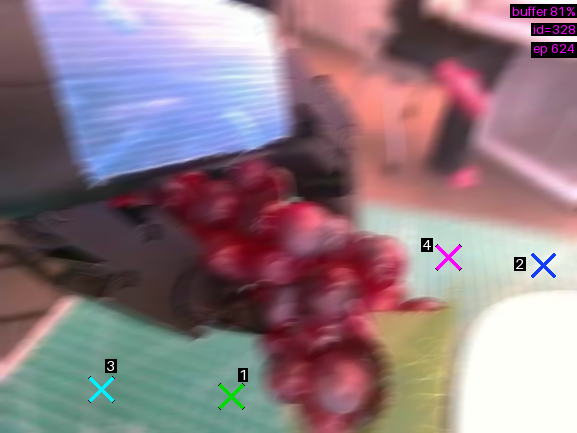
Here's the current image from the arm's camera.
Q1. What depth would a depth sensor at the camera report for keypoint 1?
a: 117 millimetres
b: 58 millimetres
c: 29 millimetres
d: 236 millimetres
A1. d

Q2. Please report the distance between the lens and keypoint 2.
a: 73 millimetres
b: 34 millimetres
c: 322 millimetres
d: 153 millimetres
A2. c

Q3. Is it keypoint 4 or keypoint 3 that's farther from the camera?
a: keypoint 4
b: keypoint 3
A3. a

